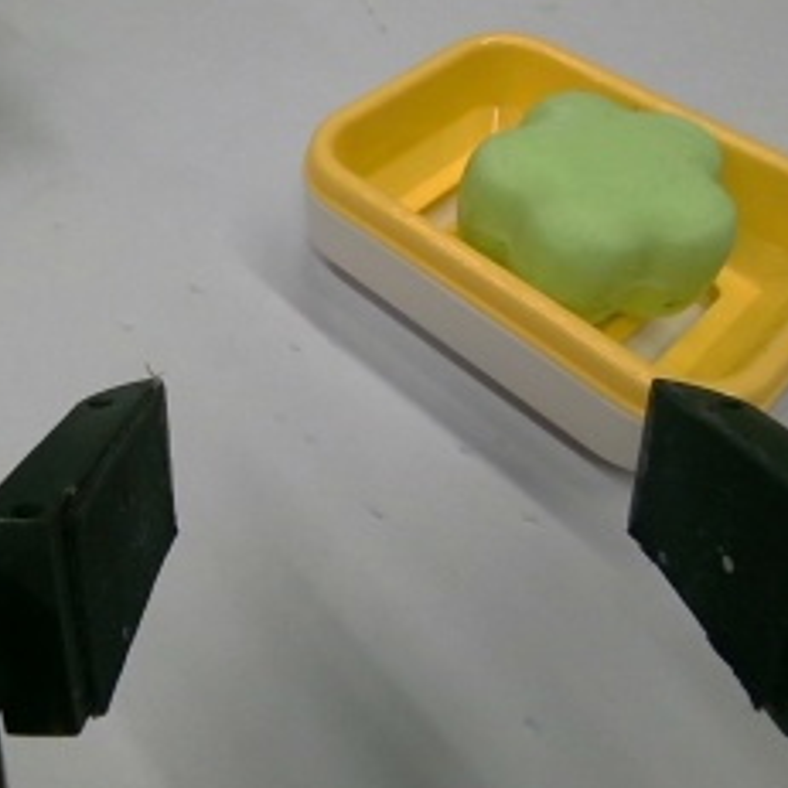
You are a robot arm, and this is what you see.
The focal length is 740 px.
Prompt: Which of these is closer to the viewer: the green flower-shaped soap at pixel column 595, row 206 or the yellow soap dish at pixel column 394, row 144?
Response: green flower-shaped soap

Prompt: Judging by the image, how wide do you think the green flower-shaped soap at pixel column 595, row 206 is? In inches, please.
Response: 2.4

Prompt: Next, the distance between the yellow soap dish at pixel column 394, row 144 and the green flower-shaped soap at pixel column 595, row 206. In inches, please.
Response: 2.8

